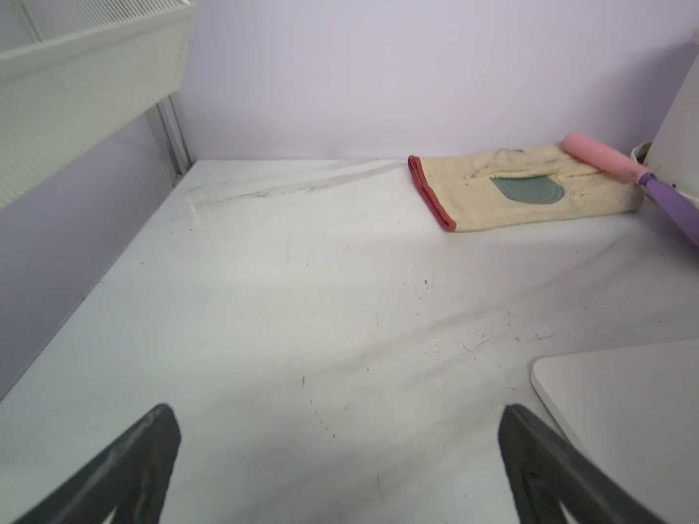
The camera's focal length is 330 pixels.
Question: By how much should the gripper move forward to bring its tips level with the trowel? (in cm) Answer in a sentence.
Answer: To be level with the trowel, the gripper must still advance 20.5 cm.

Question: What distance is the glove from the robot's fingertips? (in cm) Tell me briefly.
Answer: Distance from the fingertips to the glove: 35.3 cm.

Question: is the trowel left of the jaws
(Y/N)
Answer: N.

